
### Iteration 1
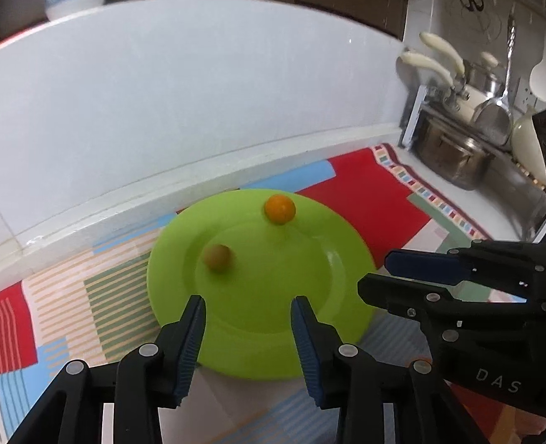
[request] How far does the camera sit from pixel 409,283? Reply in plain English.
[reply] In this image, the depth of pixel 409,283 is roughly 115 mm.

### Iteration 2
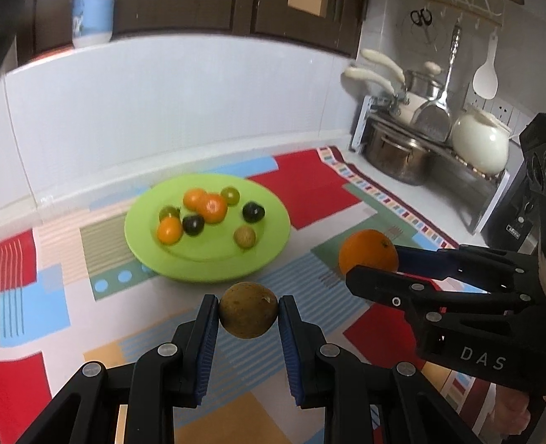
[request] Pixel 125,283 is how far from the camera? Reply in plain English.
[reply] Measured from the camera, pixel 125,283 is 243 mm away.
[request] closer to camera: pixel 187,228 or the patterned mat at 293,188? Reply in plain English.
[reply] In the depth comparison of pixel 187,228 and the patterned mat at 293,188, the closer one is pixel 187,228.
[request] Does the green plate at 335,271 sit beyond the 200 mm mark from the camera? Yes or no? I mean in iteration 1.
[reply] Yes
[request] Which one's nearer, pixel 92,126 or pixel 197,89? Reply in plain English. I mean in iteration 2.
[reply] Looking at pixel 92,126 and pixel 197,89, what sits nearer the lens is pixel 92,126.
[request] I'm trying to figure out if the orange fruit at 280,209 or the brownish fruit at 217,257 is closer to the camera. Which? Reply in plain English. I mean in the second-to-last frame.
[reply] In the depth comparison of the orange fruit at 280,209 and the brownish fruit at 217,257, the closer one is the brownish fruit.
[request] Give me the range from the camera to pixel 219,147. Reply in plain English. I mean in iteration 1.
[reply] The range from the camera to pixel 219,147 is 284 mm.
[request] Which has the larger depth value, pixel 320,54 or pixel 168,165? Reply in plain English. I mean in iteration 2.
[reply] Looking at pixel 320,54 and pixel 168,165, the one further back is pixel 320,54.
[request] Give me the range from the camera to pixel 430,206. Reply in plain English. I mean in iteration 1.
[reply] The camera is separated from pixel 430,206 by 376 mm.
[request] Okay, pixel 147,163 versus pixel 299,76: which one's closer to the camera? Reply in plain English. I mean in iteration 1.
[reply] Looking at pixel 147,163 and pixel 299,76, what sits nearer the lens is pixel 147,163.
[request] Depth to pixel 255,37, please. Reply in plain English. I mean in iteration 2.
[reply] Pixel 255,37 is at a depth of 399 mm.
